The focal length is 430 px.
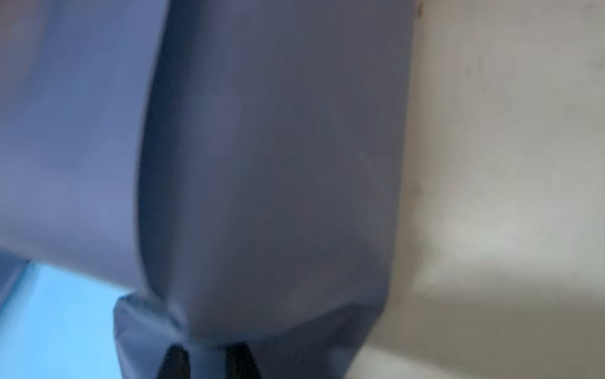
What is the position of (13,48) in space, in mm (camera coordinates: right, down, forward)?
(-48, -22, 62)

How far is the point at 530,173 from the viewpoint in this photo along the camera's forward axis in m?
0.101

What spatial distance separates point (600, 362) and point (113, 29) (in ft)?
0.321

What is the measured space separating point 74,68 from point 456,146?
0.276 feet

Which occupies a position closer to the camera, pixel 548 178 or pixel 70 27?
pixel 70 27

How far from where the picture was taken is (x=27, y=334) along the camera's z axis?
14.9 centimetres

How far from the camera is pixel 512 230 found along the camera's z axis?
0.101 metres

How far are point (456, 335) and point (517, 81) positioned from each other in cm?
5.2

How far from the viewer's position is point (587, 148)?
0.098m

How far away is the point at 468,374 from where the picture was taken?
0.102 m

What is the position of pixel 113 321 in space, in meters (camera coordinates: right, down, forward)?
(-0.060, 0.039, 0.134)

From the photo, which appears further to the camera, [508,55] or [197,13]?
[508,55]

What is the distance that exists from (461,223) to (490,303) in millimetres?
15

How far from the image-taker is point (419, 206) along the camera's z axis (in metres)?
0.109

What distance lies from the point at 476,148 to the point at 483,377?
0.141 ft

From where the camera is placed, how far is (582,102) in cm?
9.9

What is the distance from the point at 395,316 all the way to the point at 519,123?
47 mm

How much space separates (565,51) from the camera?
10.2cm

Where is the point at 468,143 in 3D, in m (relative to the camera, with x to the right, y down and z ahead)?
(0.035, -0.011, 0.106)

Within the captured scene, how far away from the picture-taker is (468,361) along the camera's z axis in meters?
0.102
